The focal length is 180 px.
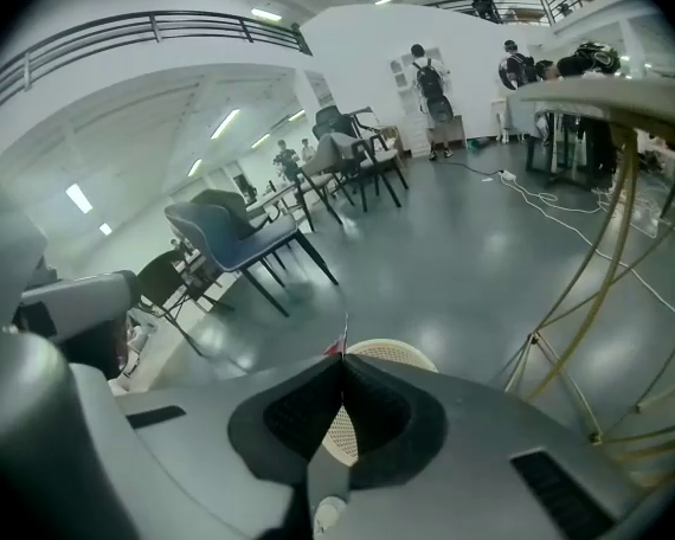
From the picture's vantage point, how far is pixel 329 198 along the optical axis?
2.698 meters

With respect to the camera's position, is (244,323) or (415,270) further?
(244,323)

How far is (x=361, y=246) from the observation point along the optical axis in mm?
1283

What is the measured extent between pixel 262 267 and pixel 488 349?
72.93 inches

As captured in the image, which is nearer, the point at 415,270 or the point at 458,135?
the point at 415,270

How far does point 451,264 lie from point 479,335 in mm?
406

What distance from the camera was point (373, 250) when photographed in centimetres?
118.9

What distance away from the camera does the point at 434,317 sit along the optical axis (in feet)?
2.209

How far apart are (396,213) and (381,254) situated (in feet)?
1.826

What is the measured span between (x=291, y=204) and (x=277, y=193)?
544 mm

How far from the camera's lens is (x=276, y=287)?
4.412 ft

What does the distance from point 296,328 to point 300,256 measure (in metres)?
0.777

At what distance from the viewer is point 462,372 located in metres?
0.477

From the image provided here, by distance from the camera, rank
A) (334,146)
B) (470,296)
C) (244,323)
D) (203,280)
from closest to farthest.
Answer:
(470,296) < (244,323) < (334,146) < (203,280)

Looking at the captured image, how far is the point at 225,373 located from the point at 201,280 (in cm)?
117.8

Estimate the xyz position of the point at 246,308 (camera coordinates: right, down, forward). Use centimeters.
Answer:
(-70.8, 30.4, 129.4)

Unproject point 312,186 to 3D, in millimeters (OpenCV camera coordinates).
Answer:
(-236, -762, 1517)

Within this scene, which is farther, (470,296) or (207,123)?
(207,123)

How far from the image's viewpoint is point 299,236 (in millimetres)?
838

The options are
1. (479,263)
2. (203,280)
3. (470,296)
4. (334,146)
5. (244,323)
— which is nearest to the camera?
(470,296)

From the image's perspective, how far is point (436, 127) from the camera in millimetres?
2256

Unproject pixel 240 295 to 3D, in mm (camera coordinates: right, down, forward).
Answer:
(-869, 233, 1487)

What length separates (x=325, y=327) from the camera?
875 mm
